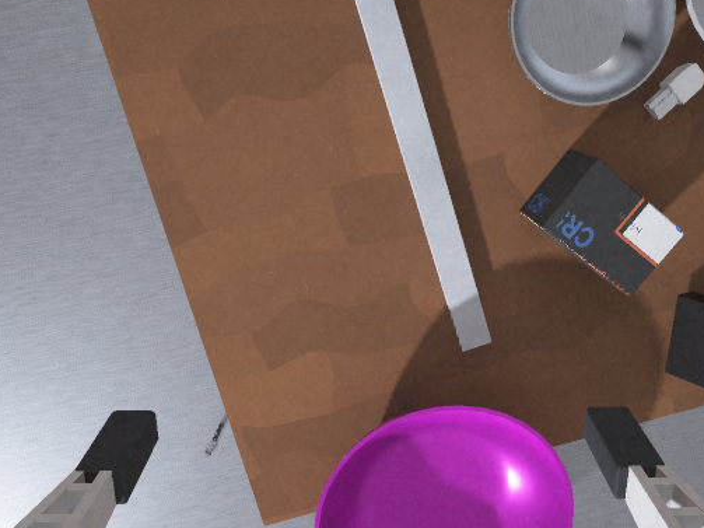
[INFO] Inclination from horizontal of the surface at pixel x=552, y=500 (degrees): 61
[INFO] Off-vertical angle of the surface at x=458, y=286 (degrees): 90
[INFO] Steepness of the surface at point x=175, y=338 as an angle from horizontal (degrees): 0
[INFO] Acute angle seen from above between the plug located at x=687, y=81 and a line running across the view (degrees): 44
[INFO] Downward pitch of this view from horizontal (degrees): 74
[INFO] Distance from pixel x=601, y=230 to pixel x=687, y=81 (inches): 4.1
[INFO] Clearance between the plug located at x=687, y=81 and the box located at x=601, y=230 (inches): 1.8
